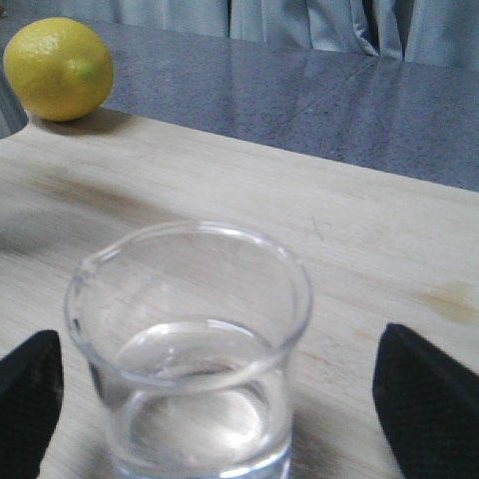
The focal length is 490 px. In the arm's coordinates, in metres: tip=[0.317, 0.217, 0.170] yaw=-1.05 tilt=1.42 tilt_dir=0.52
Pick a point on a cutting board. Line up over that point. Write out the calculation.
Cutting board: at (3, 215)
Spot straight below the gripper: (231, 443)
Gap right in the image ≈ -0.104 m
Gap up in the image ≈ 0.123 m
Image right, in the arm's axes = (cos(yaw), sin(yaw)) = (cos(-1.05), sin(-1.05)) = (0.498, -0.867)
Image up, in the arm's axes = (-sin(yaw), cos(yaw)) = (0.867, 0.498)
Move = gap right × image right + gap up × image up = -0.104 × (0.498, -0.867) + 0.123 × (0.867, 0.498) = (0.055, 0.151) m
New position = tip + move = (0.317, 0.217) + (0.055, 0.151) = (0.372, 0.368) m
Length of the move = √(0.055² + 0.151²) = 0.161 m
Already lined up (within 0.02 m)? 0.161 ≥ 0.02, so no
